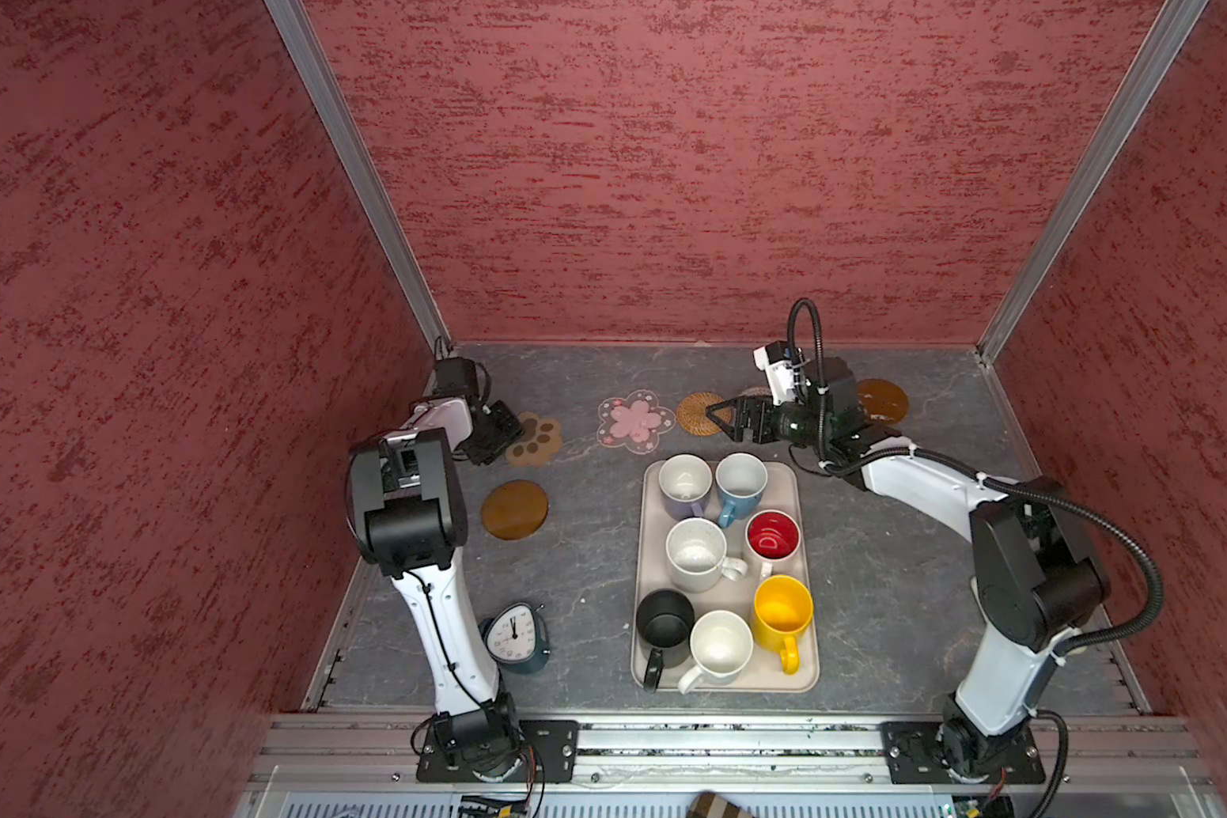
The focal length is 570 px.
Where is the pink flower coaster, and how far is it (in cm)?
(635, 422), 111.3 cm
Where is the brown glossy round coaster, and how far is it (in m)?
(881, 399), 1.136 m
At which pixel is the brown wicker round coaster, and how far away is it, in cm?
(692, 415), 111.4 cm
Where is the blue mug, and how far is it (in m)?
(742, 479), 0.957 m
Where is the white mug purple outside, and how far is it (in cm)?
(685, 480), 98.9 cm
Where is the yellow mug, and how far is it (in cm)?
(782, 605), 86.4 cm
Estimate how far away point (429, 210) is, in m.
1.031
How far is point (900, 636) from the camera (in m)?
0.862
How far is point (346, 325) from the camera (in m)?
0.944
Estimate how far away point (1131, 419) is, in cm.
87.1
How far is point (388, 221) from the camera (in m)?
1.017
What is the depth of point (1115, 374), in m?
0.910
